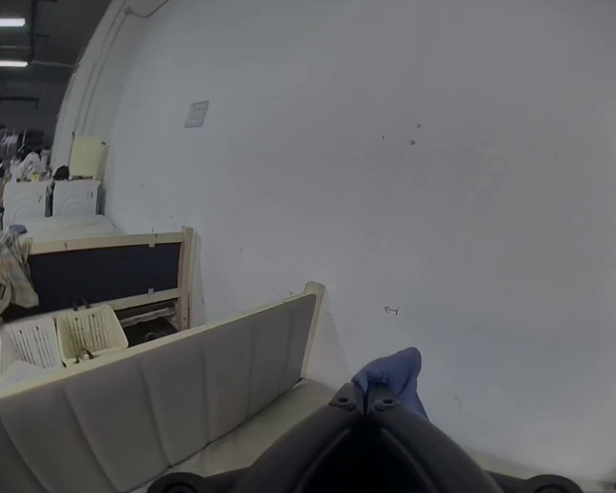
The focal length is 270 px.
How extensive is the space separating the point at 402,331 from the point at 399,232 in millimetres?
324

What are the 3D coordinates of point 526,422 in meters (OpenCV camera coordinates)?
(0.693, 0.584, 0.552)

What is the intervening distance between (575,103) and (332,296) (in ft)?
3.463

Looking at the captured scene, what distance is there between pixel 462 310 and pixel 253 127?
1120 mm

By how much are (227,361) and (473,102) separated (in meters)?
1.006

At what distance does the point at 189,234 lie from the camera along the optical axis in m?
1.385

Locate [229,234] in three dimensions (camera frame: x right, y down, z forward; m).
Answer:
(-0.372, -0.059, 1.253)

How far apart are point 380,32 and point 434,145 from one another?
0.538 meters

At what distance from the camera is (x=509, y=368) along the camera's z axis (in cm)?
60.6

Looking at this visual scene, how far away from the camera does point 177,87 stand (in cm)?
162.0

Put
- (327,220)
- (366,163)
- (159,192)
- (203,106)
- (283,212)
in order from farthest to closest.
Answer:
1. (159,192)
2. (203,106)
3. (283,212)
4. (327,220)
5. (366,163)

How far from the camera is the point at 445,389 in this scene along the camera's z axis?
72.5 cm

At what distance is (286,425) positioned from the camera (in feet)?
2.421

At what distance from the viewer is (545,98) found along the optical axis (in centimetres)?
51.4

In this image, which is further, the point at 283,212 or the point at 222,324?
the point at 283,212

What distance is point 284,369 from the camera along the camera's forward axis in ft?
2.790

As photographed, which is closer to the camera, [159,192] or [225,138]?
[225,138]

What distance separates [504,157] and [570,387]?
767mm

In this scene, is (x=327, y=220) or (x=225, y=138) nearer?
(x=327, y=220)

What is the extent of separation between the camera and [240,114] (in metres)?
1.213

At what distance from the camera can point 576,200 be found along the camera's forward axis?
48.9cm

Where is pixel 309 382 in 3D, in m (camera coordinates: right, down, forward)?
(-0.011, 0.529, 0.975)

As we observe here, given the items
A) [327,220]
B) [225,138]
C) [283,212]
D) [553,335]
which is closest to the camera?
[553,335]
